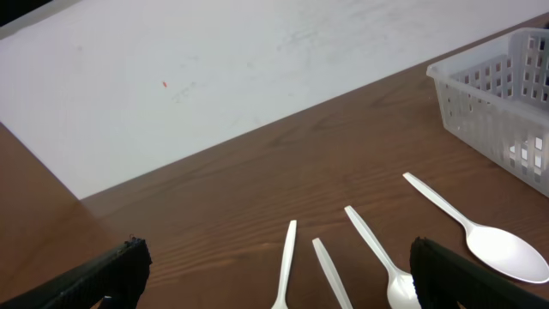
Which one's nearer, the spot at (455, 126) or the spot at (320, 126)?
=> The spot at (455, 126).
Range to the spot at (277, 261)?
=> 305 mm.
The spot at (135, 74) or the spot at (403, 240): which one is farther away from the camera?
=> The spot at (135, 74).
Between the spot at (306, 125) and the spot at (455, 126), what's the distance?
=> 258 mm.
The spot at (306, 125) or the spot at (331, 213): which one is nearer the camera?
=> The spot at (331, 213).
